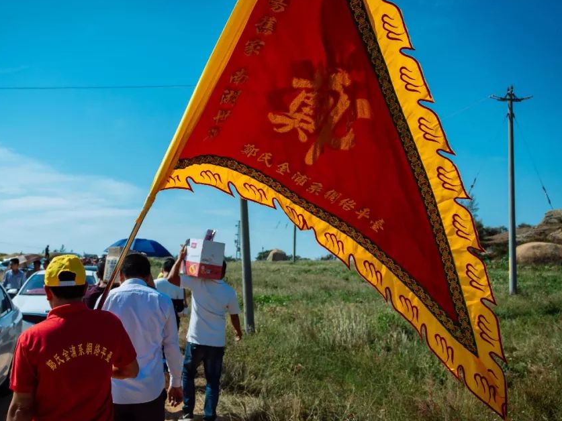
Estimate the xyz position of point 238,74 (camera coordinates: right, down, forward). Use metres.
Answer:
(-0.29, -0.91, 3.45)

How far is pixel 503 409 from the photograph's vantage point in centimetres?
320

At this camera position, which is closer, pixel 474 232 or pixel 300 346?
pixel 474 232

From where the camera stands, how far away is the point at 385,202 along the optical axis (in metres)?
3.40

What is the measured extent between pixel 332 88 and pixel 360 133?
0.35 m

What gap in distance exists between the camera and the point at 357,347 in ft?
28.5

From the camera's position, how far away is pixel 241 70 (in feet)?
11.3

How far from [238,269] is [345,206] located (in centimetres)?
3778

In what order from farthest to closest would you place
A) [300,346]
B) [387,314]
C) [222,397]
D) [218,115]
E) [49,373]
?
[387,314], [300,346], [222,397], [218,115], [49,373]

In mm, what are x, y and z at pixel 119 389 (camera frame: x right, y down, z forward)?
(-1174, 1304, 3707)

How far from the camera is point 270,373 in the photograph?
7.48 metres

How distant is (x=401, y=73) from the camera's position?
3.12 m

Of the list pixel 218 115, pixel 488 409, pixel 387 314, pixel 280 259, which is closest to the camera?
pixel 218 115

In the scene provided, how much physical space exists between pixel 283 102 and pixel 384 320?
7889 millimetres

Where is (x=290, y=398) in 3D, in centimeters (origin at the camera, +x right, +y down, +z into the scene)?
(10, 214, 590)

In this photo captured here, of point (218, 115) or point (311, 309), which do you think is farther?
point (311, 309)

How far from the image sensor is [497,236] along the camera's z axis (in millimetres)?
47992

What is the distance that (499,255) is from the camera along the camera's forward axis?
42.2m

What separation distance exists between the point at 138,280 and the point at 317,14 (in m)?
2.35

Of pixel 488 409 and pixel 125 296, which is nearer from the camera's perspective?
pixel 125 296

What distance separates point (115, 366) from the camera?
2.99 metres

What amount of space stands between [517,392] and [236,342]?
4.67 metres

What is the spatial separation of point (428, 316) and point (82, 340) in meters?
2.07
